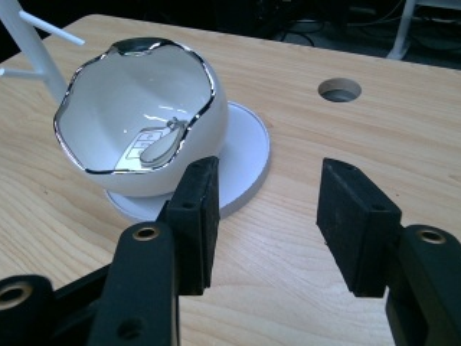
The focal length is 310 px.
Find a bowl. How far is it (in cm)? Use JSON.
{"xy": [141, 116], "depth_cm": 30.3}
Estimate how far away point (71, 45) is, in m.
0.548
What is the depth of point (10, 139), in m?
0.385
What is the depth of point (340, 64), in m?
0.406
